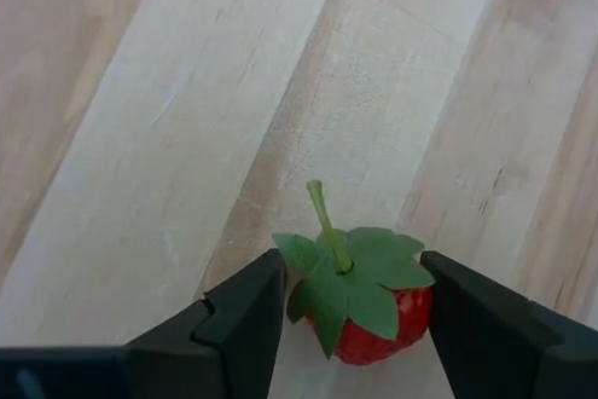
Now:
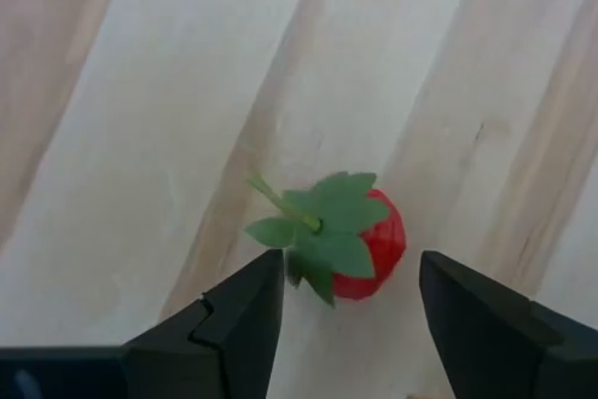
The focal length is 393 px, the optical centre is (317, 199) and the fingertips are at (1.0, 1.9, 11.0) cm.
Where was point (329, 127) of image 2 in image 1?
[336, 181]
